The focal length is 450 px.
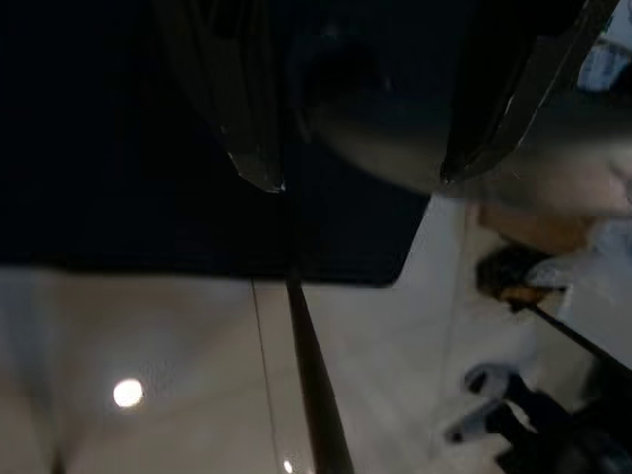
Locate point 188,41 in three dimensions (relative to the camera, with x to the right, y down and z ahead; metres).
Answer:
(-0.019, -0.030, 0.069)

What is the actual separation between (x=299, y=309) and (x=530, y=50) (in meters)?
0.790

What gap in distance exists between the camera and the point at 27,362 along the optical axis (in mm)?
920

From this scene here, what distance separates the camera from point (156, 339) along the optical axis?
0.992 m

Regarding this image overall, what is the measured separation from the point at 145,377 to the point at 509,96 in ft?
3.555

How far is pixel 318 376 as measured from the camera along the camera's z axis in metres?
0.687

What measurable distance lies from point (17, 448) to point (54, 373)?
19.3 cm

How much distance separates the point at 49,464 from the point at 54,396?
185 mm

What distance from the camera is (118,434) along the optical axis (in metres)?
1.054

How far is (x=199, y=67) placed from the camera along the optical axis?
0.073m

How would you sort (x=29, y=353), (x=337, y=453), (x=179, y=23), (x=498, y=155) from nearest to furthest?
(x=179, y=23), (x=498, y=155), (x=337, y=453), (x=29, y=353)

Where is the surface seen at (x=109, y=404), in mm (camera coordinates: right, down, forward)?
(-461, 374, 1011)

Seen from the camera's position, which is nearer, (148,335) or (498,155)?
(498,155)

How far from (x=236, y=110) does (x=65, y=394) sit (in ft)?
3.569

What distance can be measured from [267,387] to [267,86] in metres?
1.203

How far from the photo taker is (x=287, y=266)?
1033 mm

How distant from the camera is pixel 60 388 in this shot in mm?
958

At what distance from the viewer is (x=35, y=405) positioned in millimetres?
951

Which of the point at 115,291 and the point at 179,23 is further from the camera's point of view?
the point at 115,291

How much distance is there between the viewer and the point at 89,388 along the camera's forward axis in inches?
38.54

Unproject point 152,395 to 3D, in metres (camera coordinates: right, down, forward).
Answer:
(-0.378, 0.366, 1.047)

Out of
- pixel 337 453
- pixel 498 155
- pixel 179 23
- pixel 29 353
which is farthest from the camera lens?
pixel 29 353
